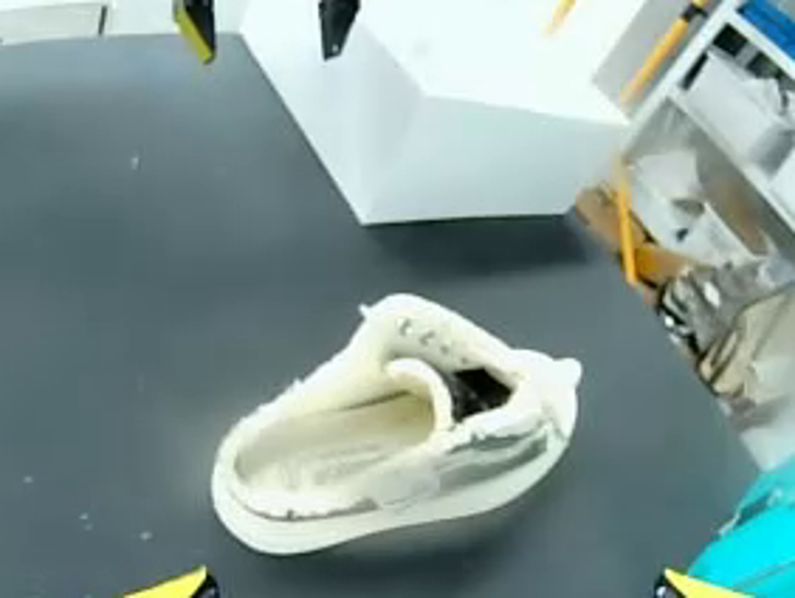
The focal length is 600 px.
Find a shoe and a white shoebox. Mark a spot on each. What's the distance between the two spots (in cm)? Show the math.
Shoe: pixel (429, 424), depth ~ 34.3 cm
White shoebox: pixel (449, 114), depth ~ 44.4 cm
Difference in the image plane ~ 23.7 cm
Depth difference = 44.4 - 34.3 = 10.1 cm
Total distance = sqrt(difference in the image plane**2 + depth difference**2) = sqrt(23.7**2 + 10.1**2) = 25.8 cm
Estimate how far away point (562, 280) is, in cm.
60.4
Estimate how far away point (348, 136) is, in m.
0.50
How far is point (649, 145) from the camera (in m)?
2.42
